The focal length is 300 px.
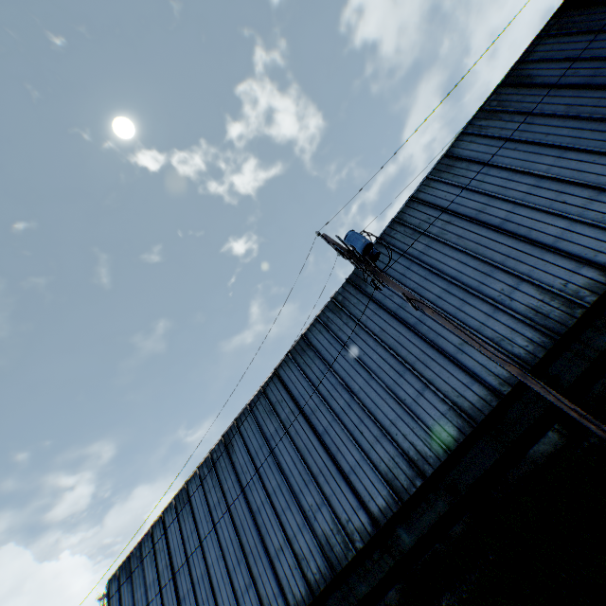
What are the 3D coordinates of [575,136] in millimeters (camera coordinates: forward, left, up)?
(12961, -11645, 7108)

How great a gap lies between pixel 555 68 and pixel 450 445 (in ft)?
59.8

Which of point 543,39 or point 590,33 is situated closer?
point 590,33

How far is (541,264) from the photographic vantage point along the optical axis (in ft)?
39.7

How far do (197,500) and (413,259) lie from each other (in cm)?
1955

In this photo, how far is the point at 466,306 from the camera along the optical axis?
13.3m

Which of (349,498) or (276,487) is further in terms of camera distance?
(276,487)

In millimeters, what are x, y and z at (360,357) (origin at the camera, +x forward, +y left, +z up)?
(15617, -2953, -2806)

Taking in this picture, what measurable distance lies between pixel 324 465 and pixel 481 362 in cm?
866

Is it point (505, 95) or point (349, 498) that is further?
point (505, 95)

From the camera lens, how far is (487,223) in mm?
13867

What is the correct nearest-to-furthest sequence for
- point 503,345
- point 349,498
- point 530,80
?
1. point 503,345
2. point 349,498
3. point 530,80

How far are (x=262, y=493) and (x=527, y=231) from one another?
18.1 metres

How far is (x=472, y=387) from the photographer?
476 inches

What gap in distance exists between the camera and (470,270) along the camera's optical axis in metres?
13.7

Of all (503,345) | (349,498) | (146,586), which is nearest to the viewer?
(503,345)

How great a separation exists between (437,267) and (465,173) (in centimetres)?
530

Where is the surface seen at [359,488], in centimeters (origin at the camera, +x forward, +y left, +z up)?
(1340, -249, -819)

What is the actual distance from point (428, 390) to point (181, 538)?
17.8m

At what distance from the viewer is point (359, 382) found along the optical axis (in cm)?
1517

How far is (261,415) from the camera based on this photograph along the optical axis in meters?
18.4

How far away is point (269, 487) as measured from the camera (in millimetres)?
16266

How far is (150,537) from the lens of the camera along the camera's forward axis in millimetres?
20719
